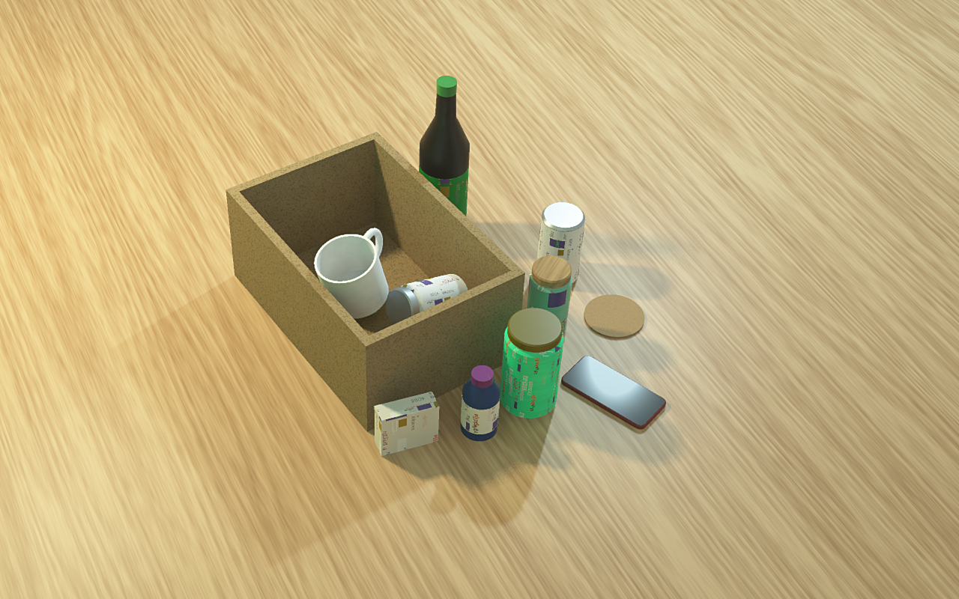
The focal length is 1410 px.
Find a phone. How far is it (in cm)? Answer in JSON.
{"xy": [613, 392], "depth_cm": 202.0}
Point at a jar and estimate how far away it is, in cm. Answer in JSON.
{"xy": [551, 287], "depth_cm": 200.4}
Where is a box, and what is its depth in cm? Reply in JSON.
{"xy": [406, 423], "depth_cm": 189.9}
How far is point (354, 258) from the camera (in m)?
1.991
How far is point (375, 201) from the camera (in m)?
2.239
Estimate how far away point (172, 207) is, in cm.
228.2
